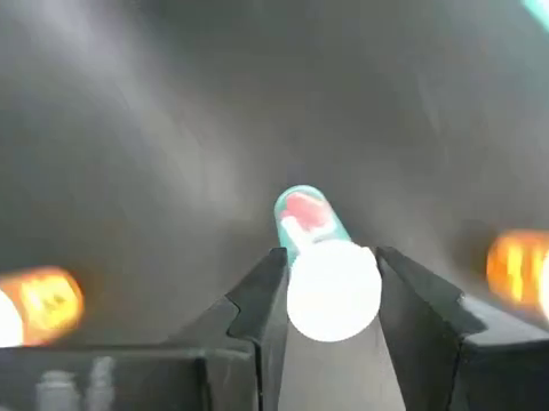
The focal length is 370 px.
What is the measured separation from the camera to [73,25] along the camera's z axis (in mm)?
270

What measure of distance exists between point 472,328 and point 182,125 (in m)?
0.233

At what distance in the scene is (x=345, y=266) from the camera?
0.305ft

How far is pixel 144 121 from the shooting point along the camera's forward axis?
261mm

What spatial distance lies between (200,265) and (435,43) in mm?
218

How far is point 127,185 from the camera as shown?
26.1cm

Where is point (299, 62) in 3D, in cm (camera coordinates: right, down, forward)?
(1.7, -9.8, 25.2)

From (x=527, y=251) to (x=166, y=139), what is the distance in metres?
0.234

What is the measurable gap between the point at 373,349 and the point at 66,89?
0.274 m

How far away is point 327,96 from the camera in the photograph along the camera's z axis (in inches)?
9.81

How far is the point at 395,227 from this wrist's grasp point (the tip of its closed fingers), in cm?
14.6

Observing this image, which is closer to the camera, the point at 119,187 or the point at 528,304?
the point at 528,304

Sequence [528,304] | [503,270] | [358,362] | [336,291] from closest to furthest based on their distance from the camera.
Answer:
[336,291] < [528,304] < [503,270] < [358,362]

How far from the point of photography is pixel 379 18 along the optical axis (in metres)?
0.248

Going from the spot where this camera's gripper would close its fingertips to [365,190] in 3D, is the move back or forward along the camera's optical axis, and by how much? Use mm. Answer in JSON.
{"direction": "forward", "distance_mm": 136}

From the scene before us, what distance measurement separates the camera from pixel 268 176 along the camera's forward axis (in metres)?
0.251

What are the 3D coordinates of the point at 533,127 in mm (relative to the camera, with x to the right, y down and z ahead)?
(173, -52, 234)

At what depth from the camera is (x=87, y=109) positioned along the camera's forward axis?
26.6 cm

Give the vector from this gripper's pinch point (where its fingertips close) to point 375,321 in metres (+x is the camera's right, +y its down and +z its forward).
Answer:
(0.048, 0.058, 0.131)

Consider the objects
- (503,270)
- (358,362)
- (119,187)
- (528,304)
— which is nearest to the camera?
(528,304)

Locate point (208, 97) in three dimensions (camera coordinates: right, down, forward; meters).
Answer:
(-0.044, -0.074, 0.258)

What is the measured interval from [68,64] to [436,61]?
25.5cm

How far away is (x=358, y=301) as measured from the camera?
0.093 m

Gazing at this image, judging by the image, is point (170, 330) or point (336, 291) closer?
point (336, 291)

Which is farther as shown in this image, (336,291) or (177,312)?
(177,312)

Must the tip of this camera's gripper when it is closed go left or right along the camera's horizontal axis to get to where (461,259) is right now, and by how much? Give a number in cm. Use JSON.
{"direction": "right", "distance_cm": 10.4}

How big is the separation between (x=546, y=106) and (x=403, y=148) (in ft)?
0.329
